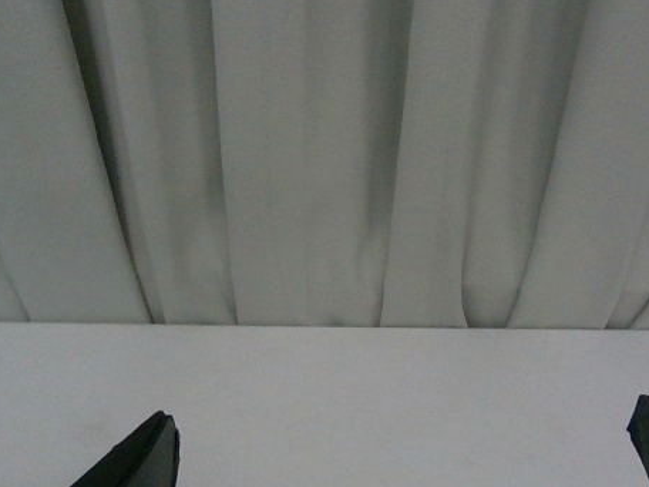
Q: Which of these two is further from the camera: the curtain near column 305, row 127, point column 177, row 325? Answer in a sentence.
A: Comparing the curtain near column 305, row 127 with point column 177, row 325, the object at greater depth is point column 177, row 325.
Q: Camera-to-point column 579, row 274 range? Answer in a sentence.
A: The depth at point column 579, row 274 is 51.7 cm.
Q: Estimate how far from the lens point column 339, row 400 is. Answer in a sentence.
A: The depth of point column 339, row 400 is 48.1 cm.
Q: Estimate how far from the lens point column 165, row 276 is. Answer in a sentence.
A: Along the camera's viewing axis, point column 165, row 276 is 54.1 cm out.
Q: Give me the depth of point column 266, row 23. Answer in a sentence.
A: From the viewpoint of this photo, point column 266, row 23 is 40.7 cm away.
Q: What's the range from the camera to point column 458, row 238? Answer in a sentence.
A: From the lens, point column 458, row 238 is about 50.4 cm away.
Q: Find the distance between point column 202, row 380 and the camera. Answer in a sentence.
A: In this image, the depth of point column 202, row 380 is roughly 50.4 cm.
